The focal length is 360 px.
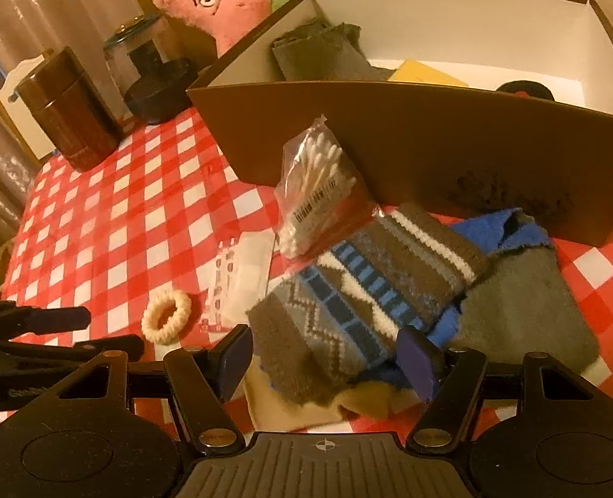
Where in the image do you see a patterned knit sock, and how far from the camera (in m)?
[365,293], 0.220 m

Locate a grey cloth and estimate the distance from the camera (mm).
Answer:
(321,53), 379 mm

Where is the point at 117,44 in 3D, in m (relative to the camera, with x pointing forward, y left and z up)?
(0.409, 0.273, 0.287)

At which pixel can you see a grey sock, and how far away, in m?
(526, 313), 0.176 m

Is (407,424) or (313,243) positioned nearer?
(407,424)

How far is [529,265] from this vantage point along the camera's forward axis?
19.0cm

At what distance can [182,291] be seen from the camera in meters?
0.300

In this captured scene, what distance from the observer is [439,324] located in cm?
19.5

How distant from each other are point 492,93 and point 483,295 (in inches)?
4.51

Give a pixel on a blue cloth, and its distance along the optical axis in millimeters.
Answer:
(501,225), 216 millimeters

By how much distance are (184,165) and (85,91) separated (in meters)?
0.238

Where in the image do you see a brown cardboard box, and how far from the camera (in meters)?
(422,140), 0.216 meters

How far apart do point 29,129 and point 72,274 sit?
1200 mm

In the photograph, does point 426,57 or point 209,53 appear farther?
point 209,53

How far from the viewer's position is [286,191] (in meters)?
0.253

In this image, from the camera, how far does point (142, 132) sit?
20.50 inches

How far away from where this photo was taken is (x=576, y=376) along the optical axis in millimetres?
68

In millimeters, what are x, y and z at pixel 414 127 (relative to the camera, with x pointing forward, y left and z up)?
(210, -66, 75)

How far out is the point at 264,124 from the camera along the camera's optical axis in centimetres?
27.1

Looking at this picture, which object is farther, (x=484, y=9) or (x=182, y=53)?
(x=182, y=53)

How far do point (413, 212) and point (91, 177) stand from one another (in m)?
0.490

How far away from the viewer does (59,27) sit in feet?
3.108
